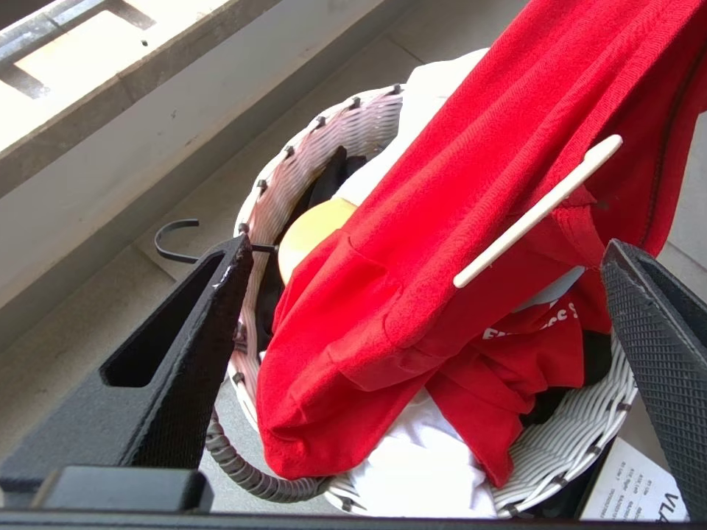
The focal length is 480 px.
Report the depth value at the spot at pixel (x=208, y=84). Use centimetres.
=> Looks like 61.5 cm.
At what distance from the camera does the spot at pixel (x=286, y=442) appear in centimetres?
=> Somewhere near 33.4 cm.
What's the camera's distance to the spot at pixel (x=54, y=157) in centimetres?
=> 50.6 cm from the camera.
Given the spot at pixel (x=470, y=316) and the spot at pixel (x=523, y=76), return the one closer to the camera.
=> The spot at pixel (x=523, y=76) is closer.
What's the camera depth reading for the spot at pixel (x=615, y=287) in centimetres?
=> It's about 11.4 cm away.
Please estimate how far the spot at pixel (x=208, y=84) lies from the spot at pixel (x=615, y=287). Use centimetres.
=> That's roughly 60.4 cm.
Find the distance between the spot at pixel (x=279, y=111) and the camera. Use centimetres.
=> Its depth is about 79.1 cm.
